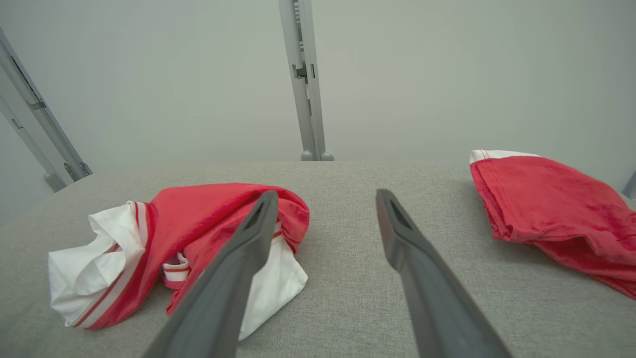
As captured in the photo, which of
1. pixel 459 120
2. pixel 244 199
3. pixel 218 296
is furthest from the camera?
pixel 459 120

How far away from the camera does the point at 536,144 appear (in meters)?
0.65

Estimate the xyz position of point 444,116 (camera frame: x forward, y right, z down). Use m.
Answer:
(0.653, 0.335, -0.164)

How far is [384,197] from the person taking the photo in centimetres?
10.1

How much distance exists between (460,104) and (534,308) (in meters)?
0.55

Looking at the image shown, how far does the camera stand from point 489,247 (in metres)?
0.26

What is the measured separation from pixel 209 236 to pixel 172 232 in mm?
42

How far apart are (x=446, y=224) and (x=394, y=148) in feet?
1.52

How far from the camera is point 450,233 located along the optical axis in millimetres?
280

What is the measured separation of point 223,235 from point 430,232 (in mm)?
224

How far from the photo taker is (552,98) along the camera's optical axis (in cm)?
58.2

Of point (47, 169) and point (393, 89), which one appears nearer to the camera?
point (393, 89)

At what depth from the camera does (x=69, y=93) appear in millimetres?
844

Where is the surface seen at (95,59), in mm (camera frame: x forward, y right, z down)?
(757, -716, -381)

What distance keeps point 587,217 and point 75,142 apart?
58.21 inches

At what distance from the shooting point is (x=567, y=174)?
0.899ft

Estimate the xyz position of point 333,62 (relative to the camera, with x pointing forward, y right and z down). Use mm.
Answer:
(636, 38, -298)

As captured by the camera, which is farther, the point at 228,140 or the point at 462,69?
the point at 228,140

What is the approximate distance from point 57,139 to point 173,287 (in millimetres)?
1178

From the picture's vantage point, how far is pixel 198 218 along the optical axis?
240mm

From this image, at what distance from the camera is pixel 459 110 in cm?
63.6

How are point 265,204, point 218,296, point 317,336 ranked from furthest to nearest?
point 317,336 → point 265,204 → point 218,296

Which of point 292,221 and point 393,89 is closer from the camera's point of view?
point 292,221
